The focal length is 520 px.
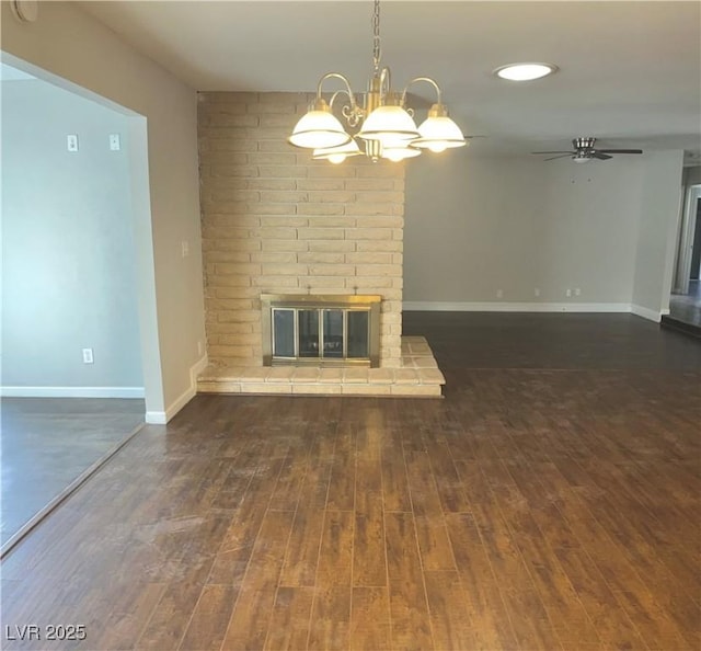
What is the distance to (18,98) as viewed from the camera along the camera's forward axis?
150 inches

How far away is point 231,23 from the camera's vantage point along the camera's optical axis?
2.65 meters

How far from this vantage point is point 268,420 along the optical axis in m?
3.78

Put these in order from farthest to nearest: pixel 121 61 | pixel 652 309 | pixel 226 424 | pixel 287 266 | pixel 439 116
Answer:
pixel 652 309
pixel 287 266
pixel 226 424
pixel 121 61
pixel 439 116

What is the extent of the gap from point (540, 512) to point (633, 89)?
3.20m

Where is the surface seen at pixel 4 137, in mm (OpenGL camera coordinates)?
(-2547, 1385, -3846)

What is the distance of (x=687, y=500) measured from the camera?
106 inches

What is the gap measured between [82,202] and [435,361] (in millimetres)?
3252

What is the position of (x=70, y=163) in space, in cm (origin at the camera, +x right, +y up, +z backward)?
(-208, 120, -387)

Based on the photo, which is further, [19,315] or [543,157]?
[543,157]

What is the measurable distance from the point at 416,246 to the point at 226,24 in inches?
223

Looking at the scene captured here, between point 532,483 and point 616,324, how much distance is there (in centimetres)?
520

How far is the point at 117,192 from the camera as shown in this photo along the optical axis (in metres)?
3.89

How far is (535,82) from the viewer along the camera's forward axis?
146 inches

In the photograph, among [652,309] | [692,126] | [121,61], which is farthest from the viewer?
[652,309]

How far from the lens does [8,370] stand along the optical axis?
4.15m

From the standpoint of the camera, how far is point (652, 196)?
7562 millimetres

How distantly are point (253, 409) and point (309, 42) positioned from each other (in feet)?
8.28

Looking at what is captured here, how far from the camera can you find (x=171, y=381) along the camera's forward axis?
3809 millimetres

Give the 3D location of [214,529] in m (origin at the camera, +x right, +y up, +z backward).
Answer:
(-0.63, -0.94, -2.40)

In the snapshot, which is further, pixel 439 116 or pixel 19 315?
pixel 19 315

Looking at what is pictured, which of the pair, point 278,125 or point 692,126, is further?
point 692,126

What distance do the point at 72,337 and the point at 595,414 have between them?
4060 mm
